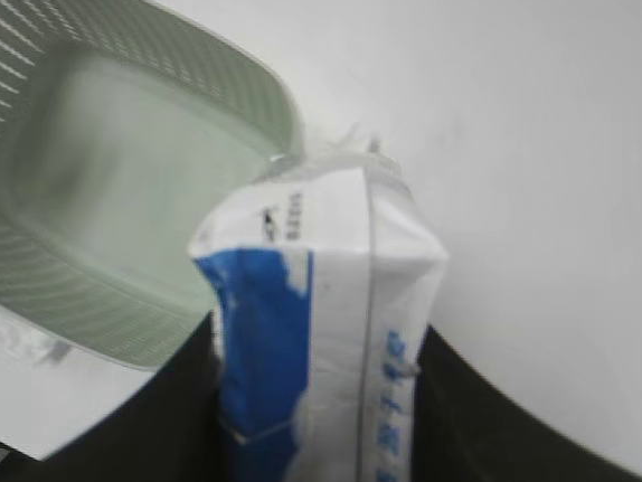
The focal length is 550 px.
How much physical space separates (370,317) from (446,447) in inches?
0.99

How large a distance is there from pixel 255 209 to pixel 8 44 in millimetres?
365

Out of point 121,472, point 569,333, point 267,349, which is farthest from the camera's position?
point 569,333

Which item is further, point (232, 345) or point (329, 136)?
point (329, 136)

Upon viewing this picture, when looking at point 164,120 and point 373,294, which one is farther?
point 164,120

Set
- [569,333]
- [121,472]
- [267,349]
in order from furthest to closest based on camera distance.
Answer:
[569,333] > [267,349] > [121,472]

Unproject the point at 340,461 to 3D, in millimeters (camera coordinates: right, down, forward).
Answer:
(3, 38, 96)

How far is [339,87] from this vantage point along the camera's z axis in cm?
40.8

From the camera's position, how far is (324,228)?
87 mm

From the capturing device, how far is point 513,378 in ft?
1.28

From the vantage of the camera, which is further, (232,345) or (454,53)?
(454,53)

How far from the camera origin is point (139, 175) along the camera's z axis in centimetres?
41.7

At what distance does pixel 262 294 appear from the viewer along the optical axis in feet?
0.27

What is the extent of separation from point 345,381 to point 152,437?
3.2 cm

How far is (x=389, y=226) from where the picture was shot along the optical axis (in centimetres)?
9.1

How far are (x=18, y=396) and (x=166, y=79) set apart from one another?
26.1 centimetres

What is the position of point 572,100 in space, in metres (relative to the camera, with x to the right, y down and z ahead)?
(0.180, -0.101, 0.395)

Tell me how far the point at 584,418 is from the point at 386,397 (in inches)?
13.85

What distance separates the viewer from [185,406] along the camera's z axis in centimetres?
7.9

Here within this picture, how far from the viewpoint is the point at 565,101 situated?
0.40 m

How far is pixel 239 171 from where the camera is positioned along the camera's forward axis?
411 mm

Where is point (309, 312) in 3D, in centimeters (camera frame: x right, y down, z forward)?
(-0.2, 1.1, 8.6)

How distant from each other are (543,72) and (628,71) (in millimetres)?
59
